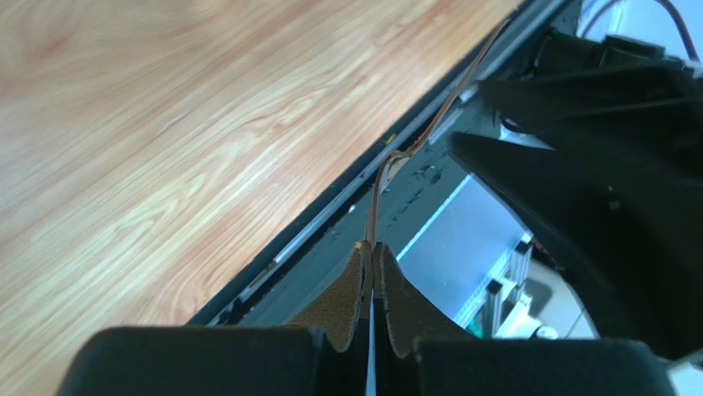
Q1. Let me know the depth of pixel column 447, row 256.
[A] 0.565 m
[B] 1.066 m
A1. [A] 0.565 m

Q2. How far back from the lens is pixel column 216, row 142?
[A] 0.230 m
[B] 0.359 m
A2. [A] 0.230 m

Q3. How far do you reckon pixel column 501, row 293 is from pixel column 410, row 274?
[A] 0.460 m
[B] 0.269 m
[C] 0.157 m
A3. [A] 0.460 m

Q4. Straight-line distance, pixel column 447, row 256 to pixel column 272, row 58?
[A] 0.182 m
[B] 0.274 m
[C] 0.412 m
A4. [C] 0.412 m

